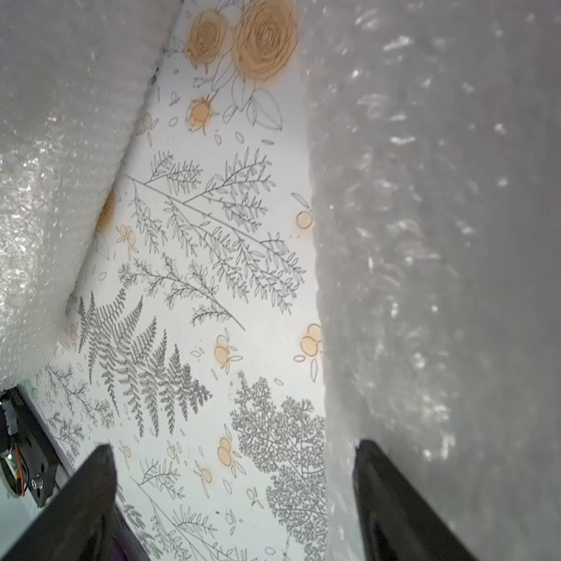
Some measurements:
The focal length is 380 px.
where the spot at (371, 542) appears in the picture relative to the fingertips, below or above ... Below.
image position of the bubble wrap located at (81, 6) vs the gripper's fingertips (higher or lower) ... Higher.
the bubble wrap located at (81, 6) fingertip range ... 201 millimetres.
